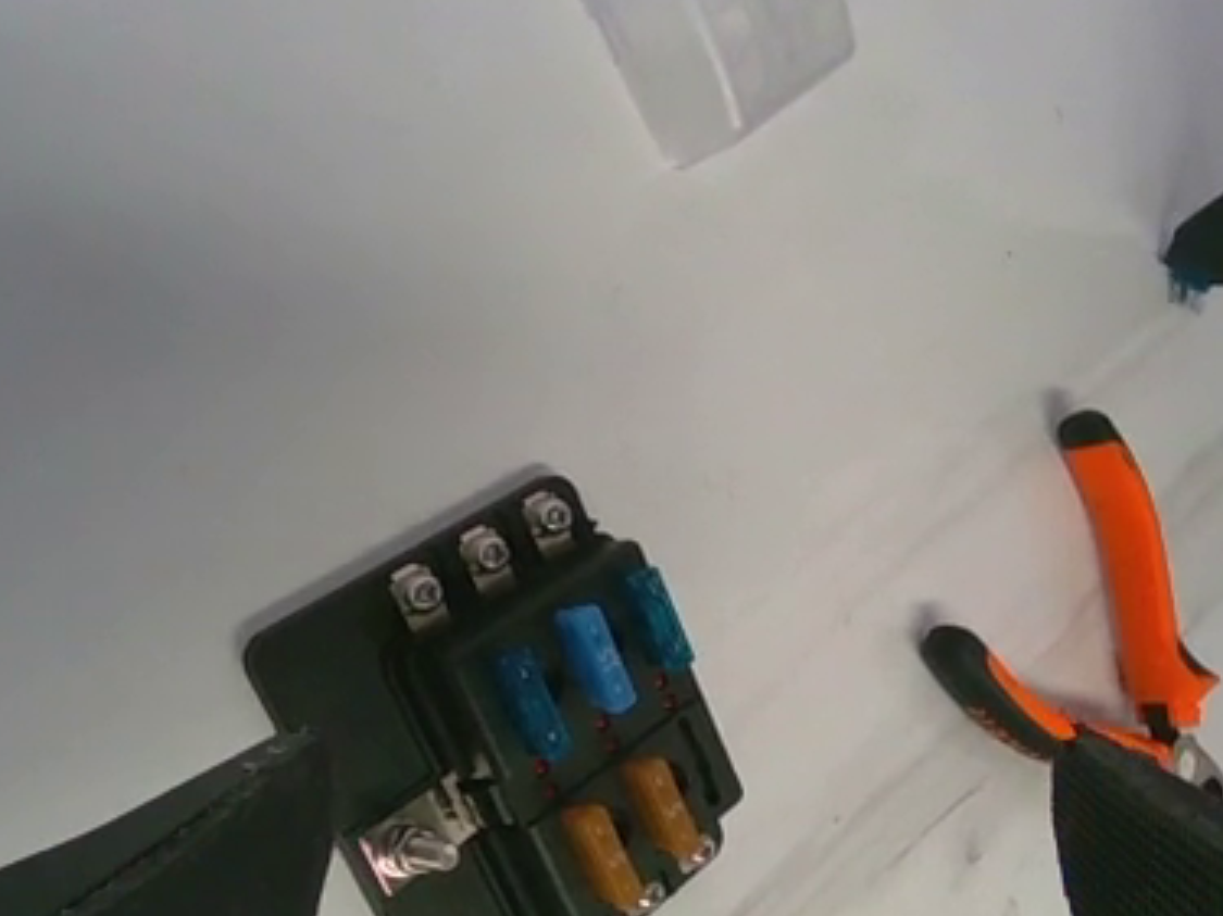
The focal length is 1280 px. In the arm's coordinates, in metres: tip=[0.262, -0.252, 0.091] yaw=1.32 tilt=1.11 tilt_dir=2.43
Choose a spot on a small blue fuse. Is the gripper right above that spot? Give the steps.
Small blue fuse: at (601, 673)
Where the gripper would land: (329, 723)
Offset right in the image ≈ 0.037 m
Offset up in the image ≈ 0.008 m
Image right, in the arm's axes = (cos(yaw), sin(yaw)) = (cos(1.32), sin(1.32)) = (0.248, 0.969)
Image up, in the arm's axes = (-sin(yaw), cos(yaw)) = (-0.969, 0.248)
Move = offset right · image right + offset up · image up = 0.037 · (0.248, 0.969) + 0.008 · (-0.969, 0.248) = (0.001, 0.038) m
Goal = tip + move = (0.262, -0.252) + (0.001, 0.038) = (0.263, -0.214) m
Length of the move = √(0.001² + 0.038²) = 0.038 m
Lined up (within 0.02 m)? 0.038 ≥ 0.02, so no
